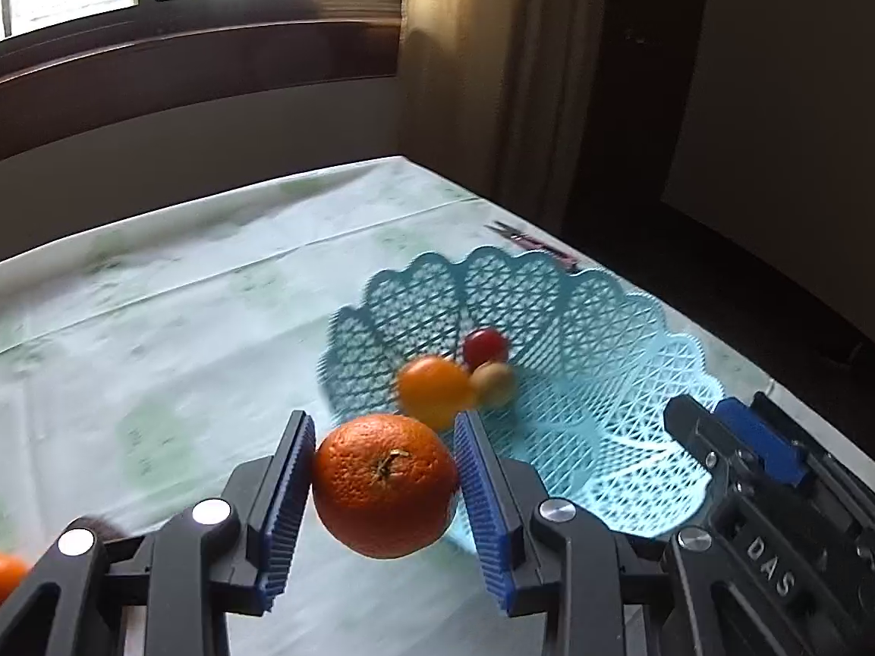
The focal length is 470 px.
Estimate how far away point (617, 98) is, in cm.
138.1
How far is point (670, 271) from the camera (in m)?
1.720
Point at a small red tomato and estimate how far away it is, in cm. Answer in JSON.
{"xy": [484, 345], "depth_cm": 27.8}
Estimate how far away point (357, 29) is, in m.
0.735
